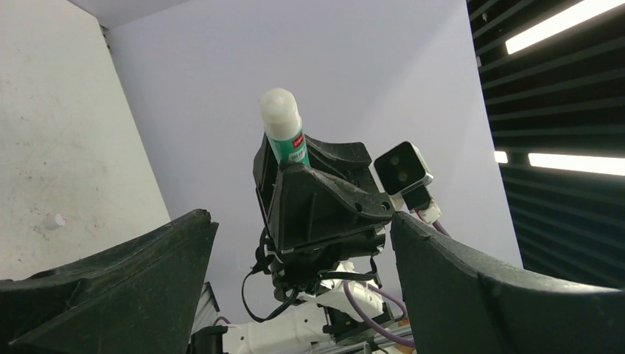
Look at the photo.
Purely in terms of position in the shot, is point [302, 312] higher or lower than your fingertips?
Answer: Lower
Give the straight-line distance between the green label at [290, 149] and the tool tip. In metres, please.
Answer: 0.039 metres
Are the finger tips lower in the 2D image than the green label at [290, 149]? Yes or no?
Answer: Yes
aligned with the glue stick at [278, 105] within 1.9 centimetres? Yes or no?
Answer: No
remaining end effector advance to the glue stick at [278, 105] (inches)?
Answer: 1.5 inches
